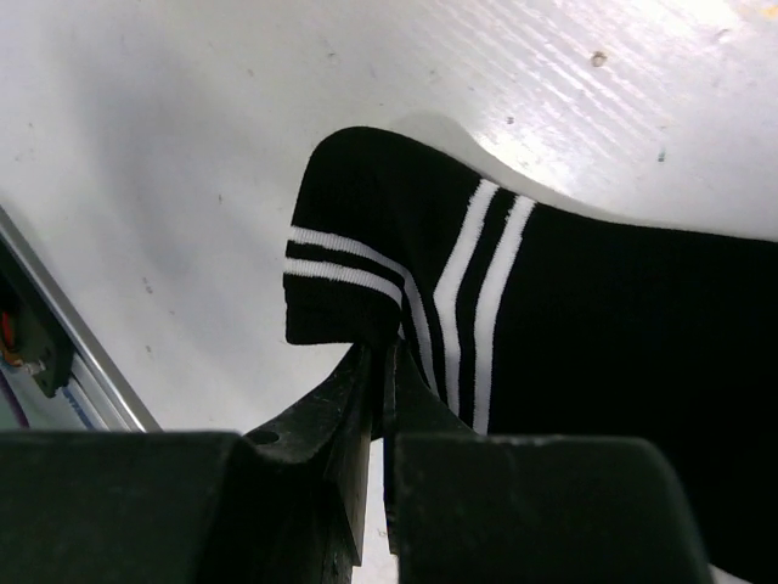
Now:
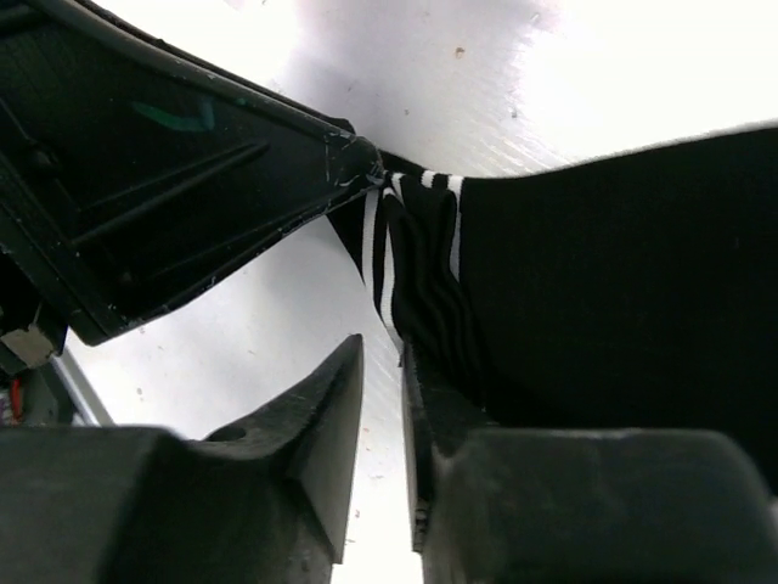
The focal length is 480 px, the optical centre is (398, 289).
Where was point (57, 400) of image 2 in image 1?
[52, 339]
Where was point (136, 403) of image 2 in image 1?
[148, 362]
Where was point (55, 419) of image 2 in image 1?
[53, 358]
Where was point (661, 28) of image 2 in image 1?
out of view
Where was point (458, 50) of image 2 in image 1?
[597, 54]
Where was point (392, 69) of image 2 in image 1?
[496, 59]
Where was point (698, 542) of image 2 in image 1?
on the gripper
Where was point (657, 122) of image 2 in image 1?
out of view
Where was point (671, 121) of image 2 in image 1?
out of view
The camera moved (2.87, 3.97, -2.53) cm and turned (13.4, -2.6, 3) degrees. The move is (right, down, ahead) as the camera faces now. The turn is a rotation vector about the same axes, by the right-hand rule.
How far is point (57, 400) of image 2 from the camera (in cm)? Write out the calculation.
Match in image 1: (52, 339)
Lens distortion: small
Without the rotation = (52, 339) rotated by (-13.4, 2.6, -3) degrees = (72, 472)
Shift in y = 472 - 400 = 72 px
Pixels from centre = 472 - 289 = 183 px
Depth = (focal length * move down - pixels from centre * move ahead) / shift = (480 * 3.97 - 183 * (-2.53)) / 72 = (1905.6 - (-462.99)) / 72 = 2368.59 / 72 = 32.9 cm
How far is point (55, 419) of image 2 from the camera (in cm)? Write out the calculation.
Match in image 1: (53, 358)
Lens distortion: small
Without the rotation = (53, 358) rotated by (-13.4, 2.6, -3) degrees = (70, 493)
Shift in y = 493 - 419 = 74 px
Pixels from centre = 493 - 289 = 204 px
Depth = (focal length * move down - pixels from centre * move ahead) / shift = (480 * 3.97 - 204 * (-2.53)) / 74 = (1905.6 - (-516.12)) / 74 = 2421.72 / 74 = 32.7 cm
